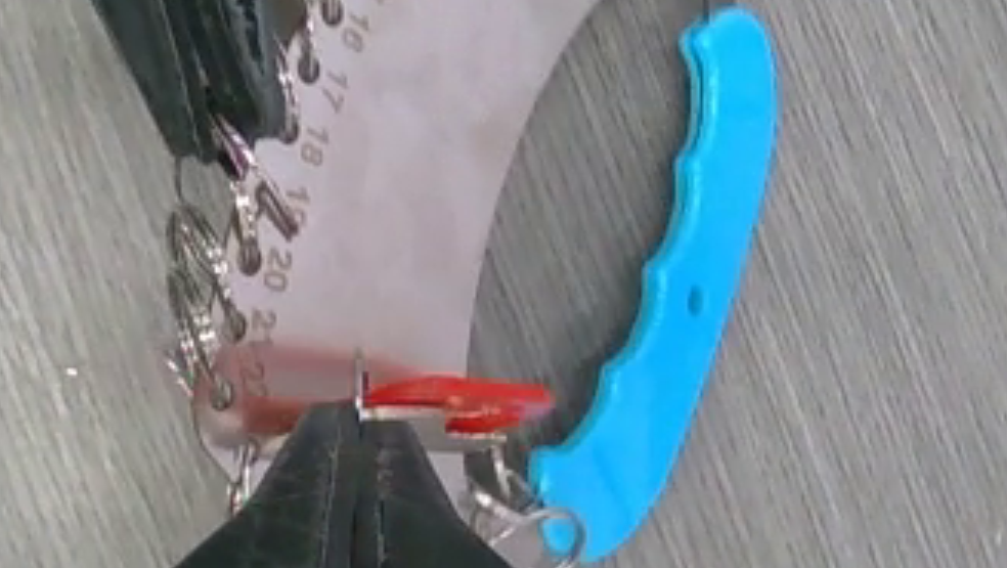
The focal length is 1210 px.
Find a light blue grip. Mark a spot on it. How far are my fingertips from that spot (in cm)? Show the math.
Where the fingertips would meet: pixel (353, 442), depth ≈ 14.9 cm
Light blue grip: pixel (606, 474), depth ≈ 23.7 cm
Ahead = object depth - fingertip depth = 23.7 - 14.9 = 8.8 cm
Right of the fingertips ≈ 4.8 cm
Down from the fingertips ≈ 1.7 cm
Straight-line distance = √(ahead² + right² + down²) = √(8.8² + 4.8² + 1.7²) = 10.2 cm
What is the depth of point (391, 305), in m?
0.18
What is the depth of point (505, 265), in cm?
25.0
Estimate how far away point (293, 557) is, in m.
0.10
